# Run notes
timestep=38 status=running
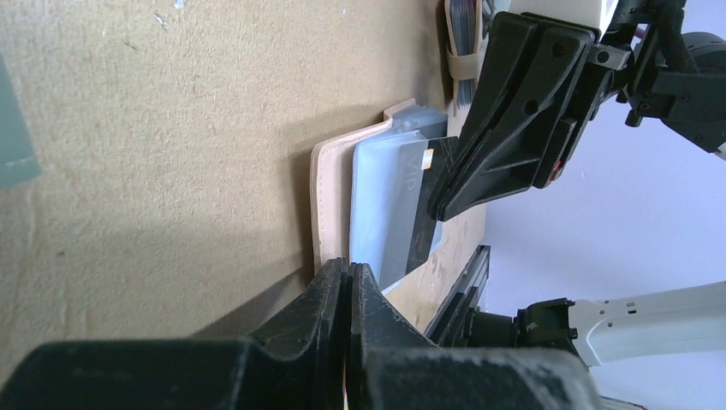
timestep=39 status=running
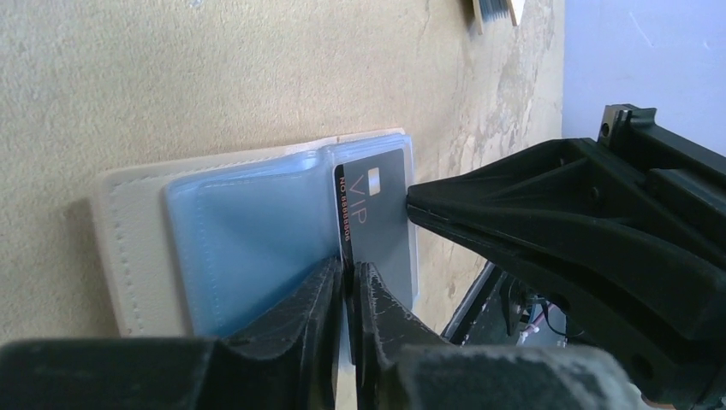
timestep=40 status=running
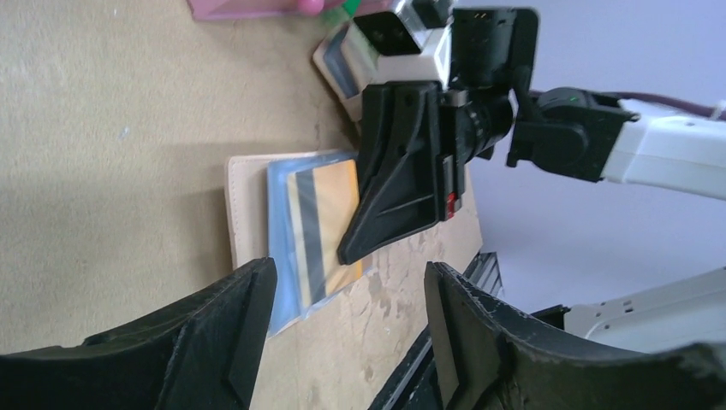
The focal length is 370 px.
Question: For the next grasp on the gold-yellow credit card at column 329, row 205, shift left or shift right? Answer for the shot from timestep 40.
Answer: Left, judging by the image.

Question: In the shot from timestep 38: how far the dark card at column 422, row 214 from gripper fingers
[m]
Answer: 0.091 m.

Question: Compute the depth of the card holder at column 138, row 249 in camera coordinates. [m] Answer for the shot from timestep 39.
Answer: That's 0.097 m.

